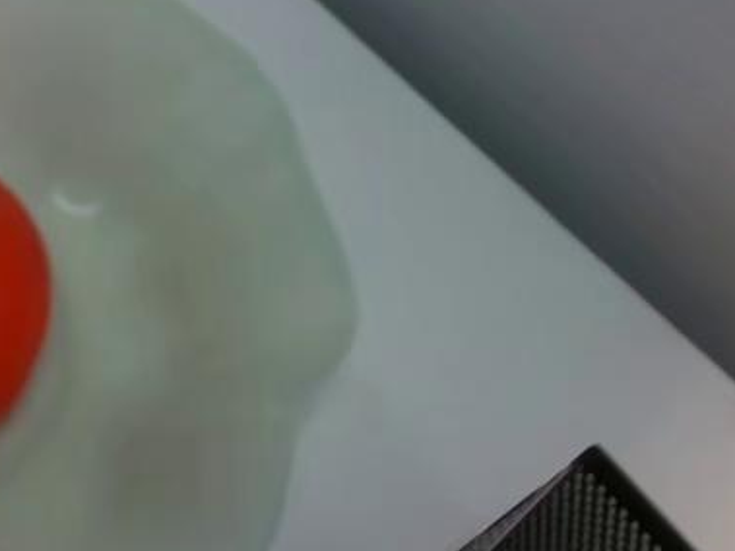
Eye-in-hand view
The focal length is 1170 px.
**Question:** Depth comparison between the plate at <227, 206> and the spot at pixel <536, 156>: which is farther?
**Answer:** the spot at pixel <536, 156>

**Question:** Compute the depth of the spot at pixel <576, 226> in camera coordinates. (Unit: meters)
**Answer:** around 0.46 m

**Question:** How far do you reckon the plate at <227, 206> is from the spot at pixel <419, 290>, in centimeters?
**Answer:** around 8 cm

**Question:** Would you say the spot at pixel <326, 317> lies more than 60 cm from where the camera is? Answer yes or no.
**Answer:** no

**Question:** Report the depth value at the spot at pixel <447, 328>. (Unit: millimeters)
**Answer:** around 371 mm

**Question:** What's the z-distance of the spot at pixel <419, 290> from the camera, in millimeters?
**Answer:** around 375 mm

